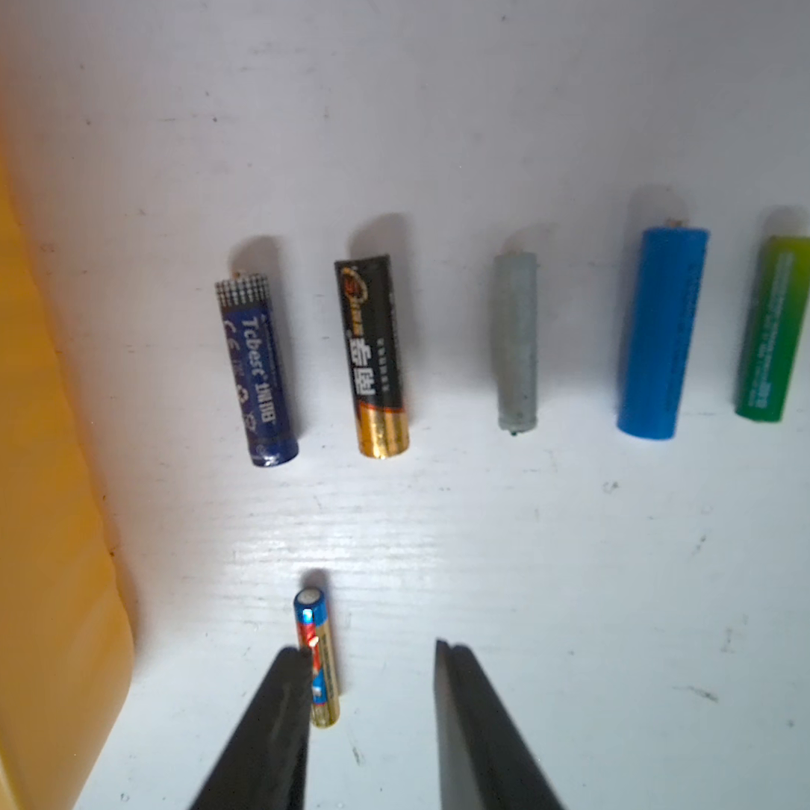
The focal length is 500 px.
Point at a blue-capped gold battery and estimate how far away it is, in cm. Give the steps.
Location: (309, 605)
Opposite edges: (307, 588), (328, 725)
Apparent size = √((328 − 307)² + (725 − 588)²) = 139 px
Physical size ≈ 4.5 cm
Distance = focal length × physical size / apparent size = 500 × 4.5 / 139 = 16.2 cm
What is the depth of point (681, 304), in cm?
11.8
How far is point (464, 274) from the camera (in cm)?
13.1
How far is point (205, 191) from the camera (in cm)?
12.9
